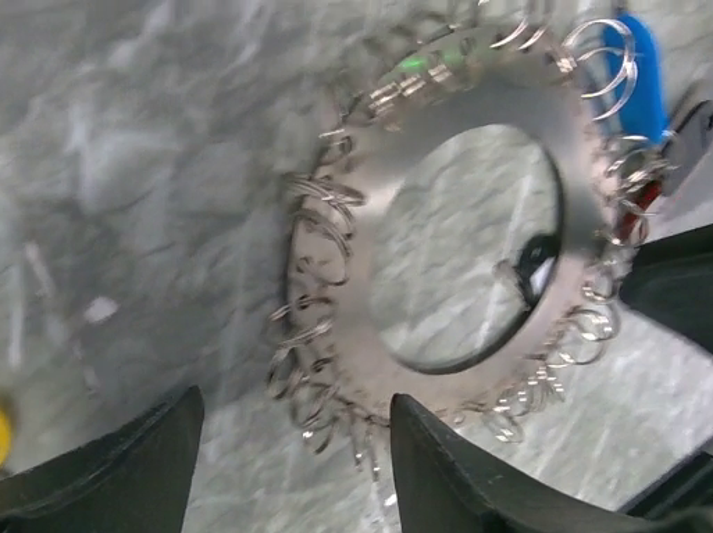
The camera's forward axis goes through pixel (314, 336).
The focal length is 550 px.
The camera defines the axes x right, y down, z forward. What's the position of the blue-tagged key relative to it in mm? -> (118, -80, 193)
